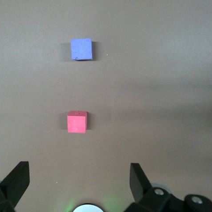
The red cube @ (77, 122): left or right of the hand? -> Left
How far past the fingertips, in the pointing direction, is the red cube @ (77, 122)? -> 404 mm
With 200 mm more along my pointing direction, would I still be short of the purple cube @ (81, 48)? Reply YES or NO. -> YES
